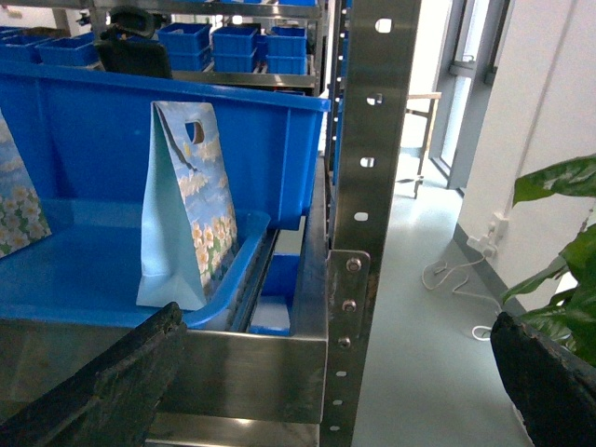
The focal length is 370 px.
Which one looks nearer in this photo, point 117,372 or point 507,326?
point 117,372

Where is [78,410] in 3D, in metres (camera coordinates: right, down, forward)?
(-0.038, 0.031, 0.063)

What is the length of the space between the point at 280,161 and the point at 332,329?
0.210 metres

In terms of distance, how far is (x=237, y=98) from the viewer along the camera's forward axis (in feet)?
1.396

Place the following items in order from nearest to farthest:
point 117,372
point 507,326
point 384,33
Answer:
1. point 117,372
2. point 507,326
3. point 384,33

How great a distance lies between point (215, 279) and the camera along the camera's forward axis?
0.988 feet

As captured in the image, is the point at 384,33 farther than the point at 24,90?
No

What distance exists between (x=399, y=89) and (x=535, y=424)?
243 mm

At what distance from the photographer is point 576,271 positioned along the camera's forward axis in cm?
85.0

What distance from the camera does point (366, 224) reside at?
1.080 ft

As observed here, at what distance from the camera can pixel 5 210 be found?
0.372m

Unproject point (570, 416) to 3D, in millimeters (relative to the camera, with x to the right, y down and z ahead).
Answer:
(52, 37, 73)

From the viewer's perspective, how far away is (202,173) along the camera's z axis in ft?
1.004

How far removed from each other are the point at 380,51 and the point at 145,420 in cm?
26.2

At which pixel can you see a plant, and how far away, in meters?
(560,186), 0.815 meters

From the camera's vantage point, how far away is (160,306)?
288 mm

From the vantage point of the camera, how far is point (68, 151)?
45.9 cm

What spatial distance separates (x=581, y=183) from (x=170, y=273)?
88.6 cm
